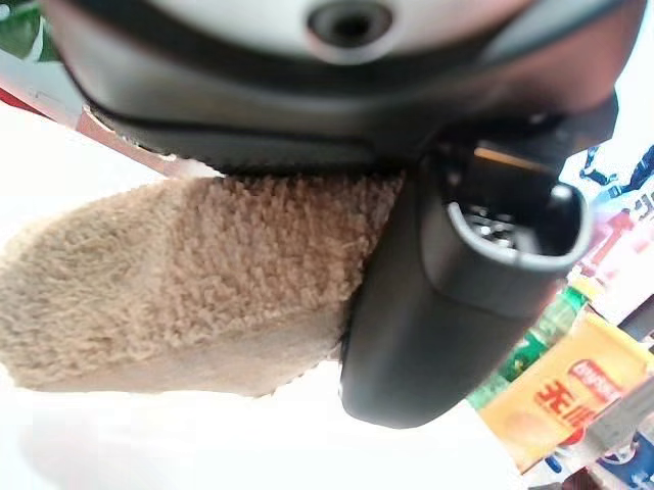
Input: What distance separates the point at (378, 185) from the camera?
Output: Looks like 7.5 cm.
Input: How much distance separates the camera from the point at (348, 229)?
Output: That's 7.7 cm.
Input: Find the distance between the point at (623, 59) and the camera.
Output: Estimated at 4.7 cm.
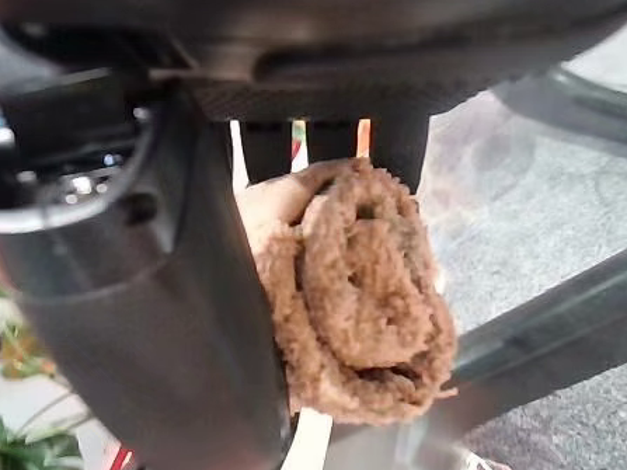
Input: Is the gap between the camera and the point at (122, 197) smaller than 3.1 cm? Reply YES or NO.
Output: NO
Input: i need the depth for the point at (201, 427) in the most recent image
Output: Estimated at 8.1 cm.
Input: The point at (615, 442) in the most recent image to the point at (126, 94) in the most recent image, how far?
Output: My estimate is 65.9 cm.
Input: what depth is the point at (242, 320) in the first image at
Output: Estimated at 8.1 cm.
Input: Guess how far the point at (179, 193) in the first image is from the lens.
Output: About 8.8 cm.
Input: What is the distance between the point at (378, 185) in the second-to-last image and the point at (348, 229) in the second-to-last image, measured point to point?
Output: Approximately 1.3 cm.
